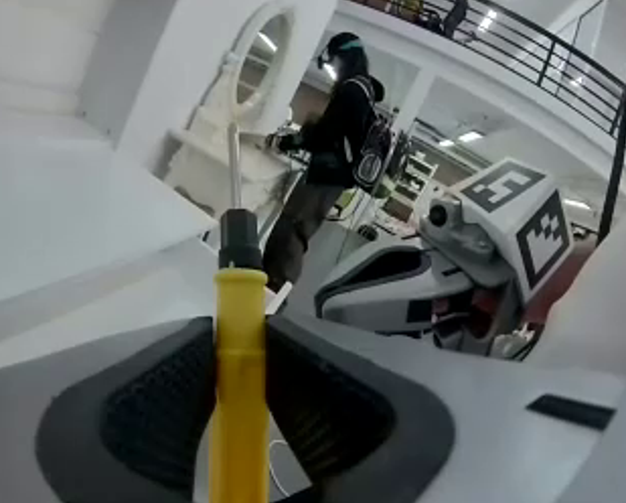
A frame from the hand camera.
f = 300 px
In this photo, of the point at (7, 207) and the point at (298, 244), the more distant one is the point at (298, 244).
Measured point to point, the point at (290, 205) and the screwdriver at (238, 402) are 155.5 cm apart.
The distance of the point at (7, 207) from the point at (298, 244) is about 143.6 cm.
Of the point at (473, 266) and the screwdriver at (238, 402), the one sitting further away is the point at (473, 266).
Along the camera's viewing axis, the point at (296, 343) is 10.4 cm out.
